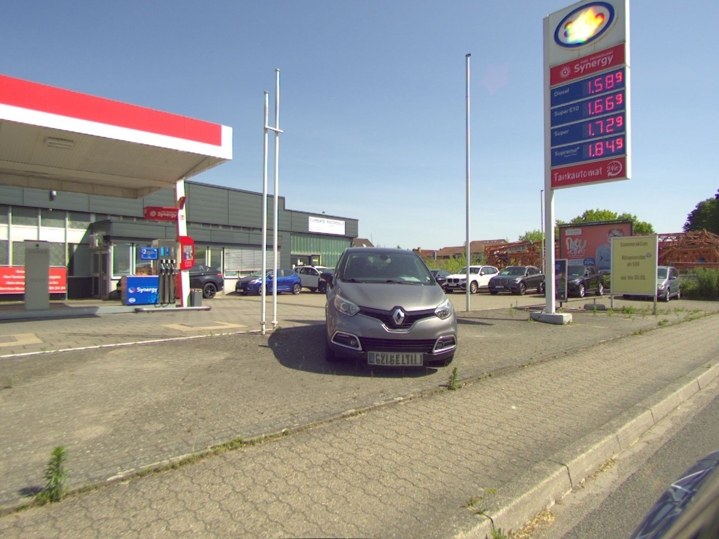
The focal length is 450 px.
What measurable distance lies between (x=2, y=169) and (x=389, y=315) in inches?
556

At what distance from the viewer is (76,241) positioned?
64.7ft

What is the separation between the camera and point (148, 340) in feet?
22.2

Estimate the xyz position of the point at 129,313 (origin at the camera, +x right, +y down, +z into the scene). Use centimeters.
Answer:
(-669, 122, 1254)

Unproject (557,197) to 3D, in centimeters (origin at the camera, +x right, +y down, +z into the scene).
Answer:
(477, -169, 1121)

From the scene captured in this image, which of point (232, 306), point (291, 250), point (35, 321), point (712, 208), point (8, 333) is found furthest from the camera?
point (712, 208)

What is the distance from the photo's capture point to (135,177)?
1320 centimetres

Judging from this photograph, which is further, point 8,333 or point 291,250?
point 291,250

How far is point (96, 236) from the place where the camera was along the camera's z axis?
18836mm

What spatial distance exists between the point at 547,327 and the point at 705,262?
24285 millimetres

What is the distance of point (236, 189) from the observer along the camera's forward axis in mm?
26479

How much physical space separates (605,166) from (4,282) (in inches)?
833

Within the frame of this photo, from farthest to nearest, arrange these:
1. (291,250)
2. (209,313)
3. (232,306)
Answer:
1. (291,250)
2. (232,306)
3. (209,313)

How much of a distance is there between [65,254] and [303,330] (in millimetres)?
16599

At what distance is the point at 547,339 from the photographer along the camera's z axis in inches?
328

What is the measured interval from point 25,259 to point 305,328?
856 centimetres

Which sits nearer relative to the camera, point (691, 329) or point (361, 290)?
point (361, 290)

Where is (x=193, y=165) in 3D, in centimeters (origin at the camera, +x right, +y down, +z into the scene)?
(-487, -294, 1274)

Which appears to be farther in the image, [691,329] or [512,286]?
[512,286]

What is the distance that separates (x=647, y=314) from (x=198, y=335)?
11993 millimetres

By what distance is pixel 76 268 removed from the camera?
1974 cm

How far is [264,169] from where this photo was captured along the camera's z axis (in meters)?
7.88

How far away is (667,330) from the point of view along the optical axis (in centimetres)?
1033
